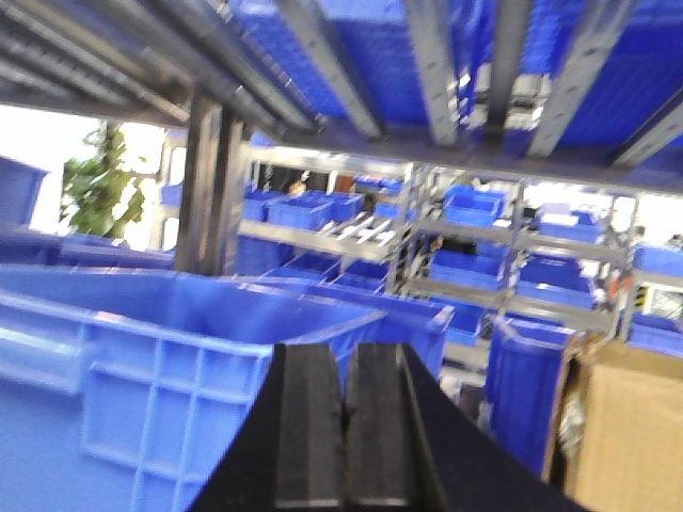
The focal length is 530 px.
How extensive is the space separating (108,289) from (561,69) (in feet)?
1.949

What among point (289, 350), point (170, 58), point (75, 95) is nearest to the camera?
point (289, 350)

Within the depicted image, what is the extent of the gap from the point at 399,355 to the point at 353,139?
1.022m

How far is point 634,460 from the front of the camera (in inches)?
13.89

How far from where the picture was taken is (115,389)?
1.069 ft

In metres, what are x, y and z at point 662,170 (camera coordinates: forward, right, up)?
(0.965, 0.591, 0.125)

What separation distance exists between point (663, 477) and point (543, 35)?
0.744 metres

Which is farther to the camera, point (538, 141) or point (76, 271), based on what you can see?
point (538, 141)

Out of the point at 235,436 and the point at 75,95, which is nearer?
the point at 235,436

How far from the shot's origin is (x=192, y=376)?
1.027 ft

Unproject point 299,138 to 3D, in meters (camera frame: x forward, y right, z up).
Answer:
(1.141, -0.083, 0.219)

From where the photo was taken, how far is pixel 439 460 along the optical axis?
0.257 feet

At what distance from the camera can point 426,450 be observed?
0.081 metres

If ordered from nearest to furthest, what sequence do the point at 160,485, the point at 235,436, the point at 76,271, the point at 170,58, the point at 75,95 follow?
1. the point at 235,436
2. the point at 160,485
3. the point at 76,271
4. the point at 170,58
5. the point at 75,95

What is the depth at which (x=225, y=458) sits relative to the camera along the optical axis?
0.269 ft

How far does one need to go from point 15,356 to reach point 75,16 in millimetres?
609

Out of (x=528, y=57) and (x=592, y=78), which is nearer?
(x=592, y=78)

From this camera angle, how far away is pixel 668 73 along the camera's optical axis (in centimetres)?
66.6

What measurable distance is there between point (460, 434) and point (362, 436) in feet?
0.057

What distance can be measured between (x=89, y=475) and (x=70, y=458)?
1.6 cm

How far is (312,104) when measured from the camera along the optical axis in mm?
1069

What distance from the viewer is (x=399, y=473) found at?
85 mm

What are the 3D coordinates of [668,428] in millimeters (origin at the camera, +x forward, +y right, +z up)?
(349, 218, -125)
